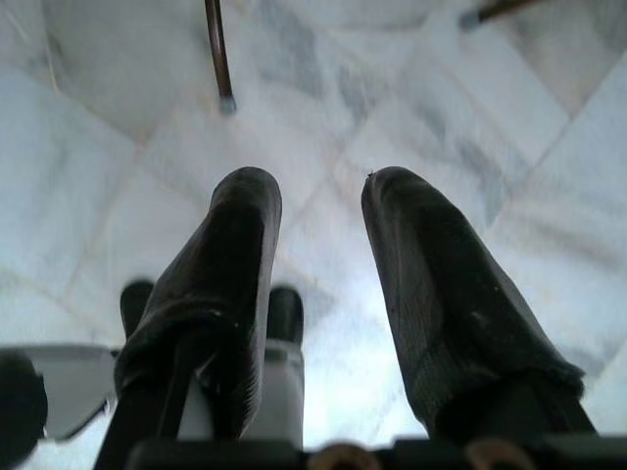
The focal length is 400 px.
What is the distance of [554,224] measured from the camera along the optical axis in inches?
27.62

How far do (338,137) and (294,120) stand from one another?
8.1 centimetres

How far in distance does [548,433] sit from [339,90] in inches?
26.60

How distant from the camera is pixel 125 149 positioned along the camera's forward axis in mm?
661

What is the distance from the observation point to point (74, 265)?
652 mm

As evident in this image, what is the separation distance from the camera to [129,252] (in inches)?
25.81

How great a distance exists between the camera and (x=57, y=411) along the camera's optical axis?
34.9 centimetres

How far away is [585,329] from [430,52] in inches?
22.30

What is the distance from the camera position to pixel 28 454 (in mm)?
327

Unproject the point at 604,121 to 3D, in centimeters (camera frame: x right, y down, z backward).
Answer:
(52.9, -19.3, -71.4)

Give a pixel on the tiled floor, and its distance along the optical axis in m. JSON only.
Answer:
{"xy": [88, 196], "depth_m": 0.656}

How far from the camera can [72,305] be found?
2.133 ft

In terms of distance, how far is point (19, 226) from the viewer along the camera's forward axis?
651 millimetres

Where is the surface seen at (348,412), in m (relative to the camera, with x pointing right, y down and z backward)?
(0.059, 0.313, -0.668)

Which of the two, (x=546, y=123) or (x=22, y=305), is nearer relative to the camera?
(x=22, y=305)

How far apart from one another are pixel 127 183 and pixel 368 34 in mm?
488
